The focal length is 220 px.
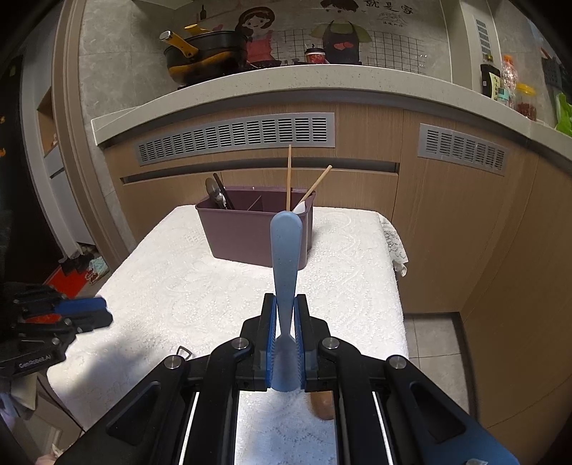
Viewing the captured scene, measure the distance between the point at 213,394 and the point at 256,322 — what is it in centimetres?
4.7

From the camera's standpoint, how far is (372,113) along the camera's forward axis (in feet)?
1.24

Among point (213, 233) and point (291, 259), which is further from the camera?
point (213, 233)

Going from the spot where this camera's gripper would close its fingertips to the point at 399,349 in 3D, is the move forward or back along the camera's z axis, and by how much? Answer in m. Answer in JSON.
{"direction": "forward", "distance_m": 0.094}

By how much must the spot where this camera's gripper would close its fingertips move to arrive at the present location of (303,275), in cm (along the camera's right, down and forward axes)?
(3.0, 1.5, 21.9)

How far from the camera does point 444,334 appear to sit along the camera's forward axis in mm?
683

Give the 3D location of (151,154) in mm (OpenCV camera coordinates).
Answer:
(-403, -267, 540)

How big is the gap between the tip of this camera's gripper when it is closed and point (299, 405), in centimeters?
14.7

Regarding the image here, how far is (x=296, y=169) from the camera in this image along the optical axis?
1.630 feet

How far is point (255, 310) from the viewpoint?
29.8 cm

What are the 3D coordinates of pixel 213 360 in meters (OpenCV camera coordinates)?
(-0.025, 0.042, 0.067)

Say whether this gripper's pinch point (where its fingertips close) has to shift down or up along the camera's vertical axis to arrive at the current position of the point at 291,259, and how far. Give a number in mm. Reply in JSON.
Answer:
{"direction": "up", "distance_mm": 30}

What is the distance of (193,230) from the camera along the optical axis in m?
0.49

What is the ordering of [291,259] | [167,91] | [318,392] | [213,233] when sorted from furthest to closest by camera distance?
1. [167,91]
2. [213,233]
3. [318,392]
4. [291,259]

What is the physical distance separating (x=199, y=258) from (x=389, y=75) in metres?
0.52

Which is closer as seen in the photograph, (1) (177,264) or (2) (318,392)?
(2) (318,392)

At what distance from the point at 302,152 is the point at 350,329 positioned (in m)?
0.38

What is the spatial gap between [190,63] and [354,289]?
2.584 feet

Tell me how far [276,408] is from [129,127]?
0.74m

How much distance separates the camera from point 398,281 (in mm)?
623

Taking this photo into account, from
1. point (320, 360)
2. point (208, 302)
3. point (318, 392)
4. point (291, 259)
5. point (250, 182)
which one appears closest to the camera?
point (320, 360)

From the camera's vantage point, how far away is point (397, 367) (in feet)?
0.20

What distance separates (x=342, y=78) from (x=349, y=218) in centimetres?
30.4

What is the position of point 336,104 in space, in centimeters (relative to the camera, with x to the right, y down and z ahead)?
(11.0, -28.9, 38.6)

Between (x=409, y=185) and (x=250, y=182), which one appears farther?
(x=250, y=182)

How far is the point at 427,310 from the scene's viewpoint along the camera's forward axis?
0.68 meters

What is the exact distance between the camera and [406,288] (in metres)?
0.64
